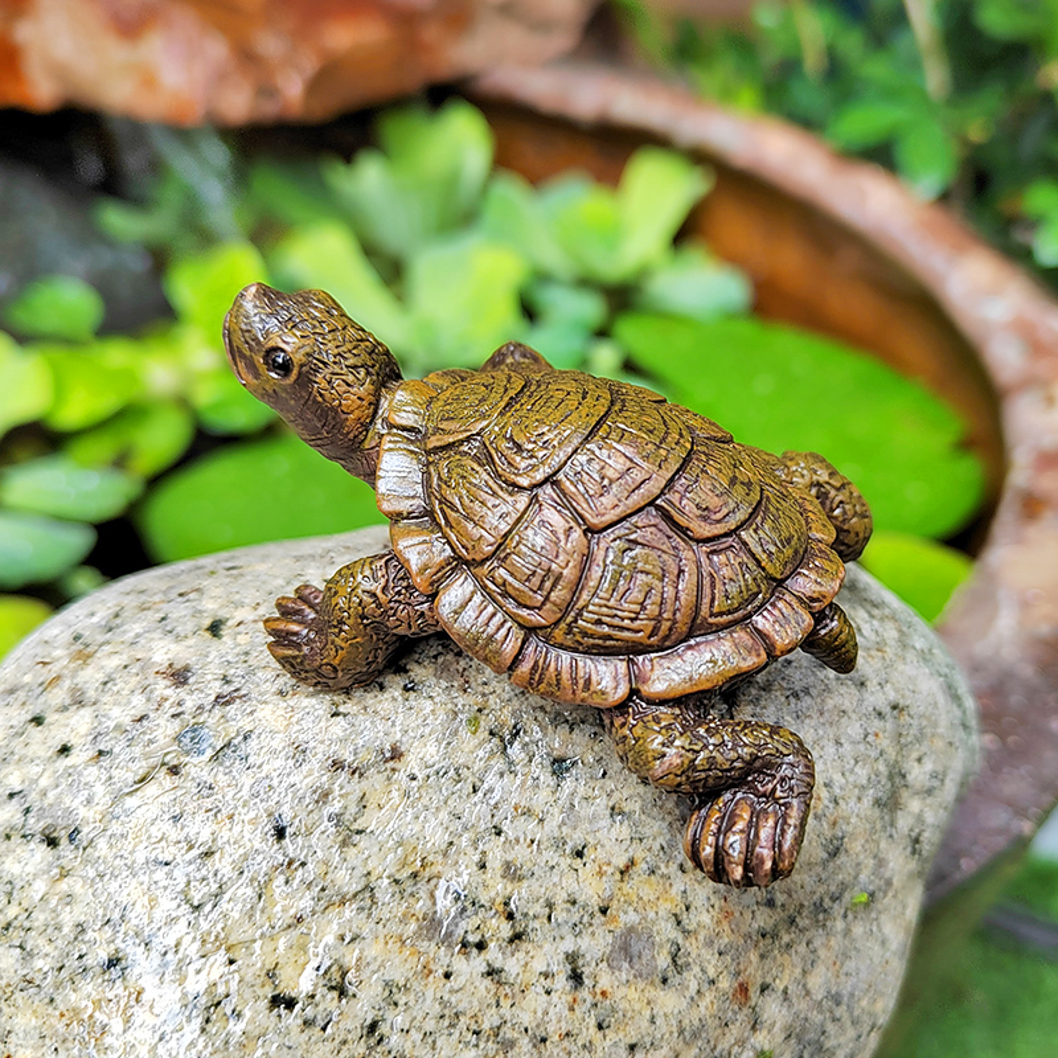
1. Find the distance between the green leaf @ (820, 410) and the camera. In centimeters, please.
approximately 31.1 cm
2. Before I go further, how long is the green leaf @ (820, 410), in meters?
approximately 0.097 m
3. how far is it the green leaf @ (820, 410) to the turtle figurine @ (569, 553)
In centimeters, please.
approximately 16.0 cm
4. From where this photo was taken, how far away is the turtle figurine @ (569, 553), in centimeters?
approximately 16.9 cm
